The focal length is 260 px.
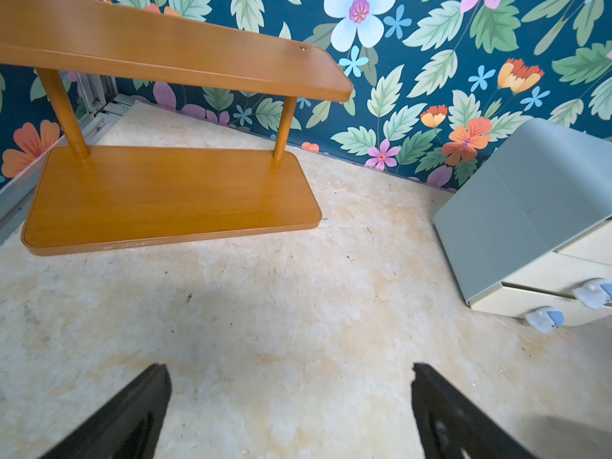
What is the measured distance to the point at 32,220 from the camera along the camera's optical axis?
8.75 inches

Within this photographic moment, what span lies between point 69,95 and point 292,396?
1.576ft

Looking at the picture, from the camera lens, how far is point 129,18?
0.671ft

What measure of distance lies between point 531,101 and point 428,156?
0.496ft

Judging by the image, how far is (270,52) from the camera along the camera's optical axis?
9.61 inches

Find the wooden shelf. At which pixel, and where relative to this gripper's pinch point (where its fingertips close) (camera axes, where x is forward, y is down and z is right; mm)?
[170,198], offset (185, -83, -148)

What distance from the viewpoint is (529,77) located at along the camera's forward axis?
1.246 ft

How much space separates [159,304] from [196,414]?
0.090 meters

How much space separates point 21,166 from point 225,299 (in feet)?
1.062

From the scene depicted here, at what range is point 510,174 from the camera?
30.4 centimetres

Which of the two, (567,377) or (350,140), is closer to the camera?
(567,377)

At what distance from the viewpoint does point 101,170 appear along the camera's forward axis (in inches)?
10.88

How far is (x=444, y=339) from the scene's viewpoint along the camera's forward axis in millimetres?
290

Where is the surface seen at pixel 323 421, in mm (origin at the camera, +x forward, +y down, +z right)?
(207, 146, 14)

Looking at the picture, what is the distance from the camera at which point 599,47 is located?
356 millimetres

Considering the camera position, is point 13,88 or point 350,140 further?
point 350,140

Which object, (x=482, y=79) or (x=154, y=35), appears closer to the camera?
(x=154, y=35)

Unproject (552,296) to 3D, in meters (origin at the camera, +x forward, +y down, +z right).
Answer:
(0.297, 0.070, 0.274)
